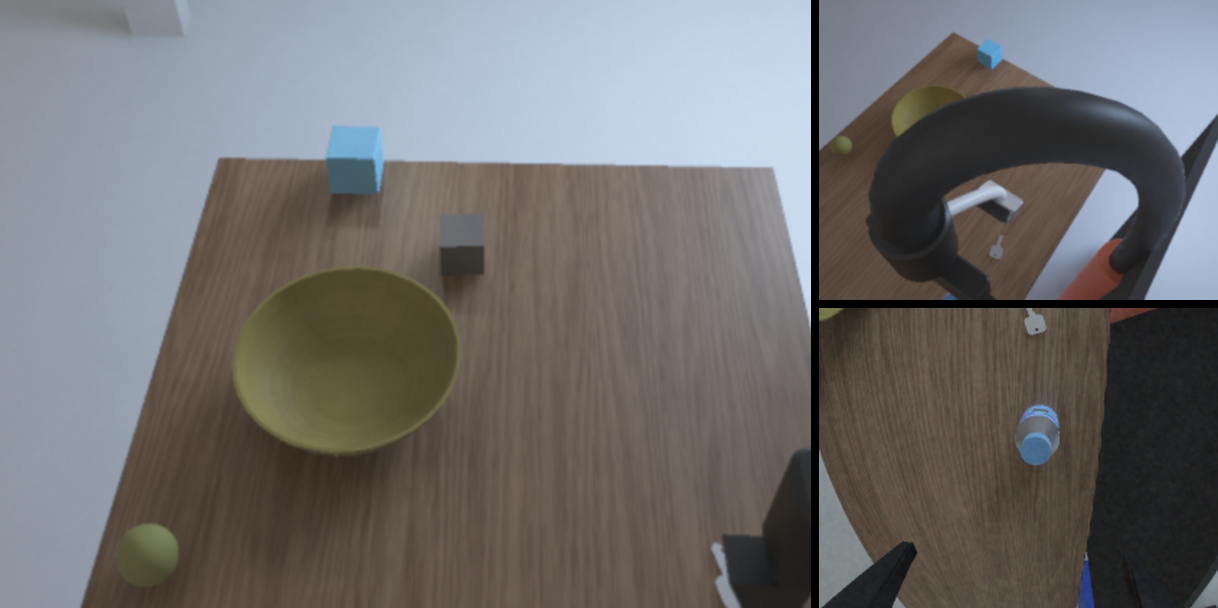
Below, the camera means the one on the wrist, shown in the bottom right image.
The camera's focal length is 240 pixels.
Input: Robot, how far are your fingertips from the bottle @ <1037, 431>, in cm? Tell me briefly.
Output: Measured from the fingertips, the bottle @ <1037, 431> is 15.4 centimeters away.
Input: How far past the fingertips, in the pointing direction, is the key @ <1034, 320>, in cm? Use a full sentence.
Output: Counting only the direction the gripper points, the key @ <1034, 320> is ahead of the jaw tips by 23.6 centimeters.
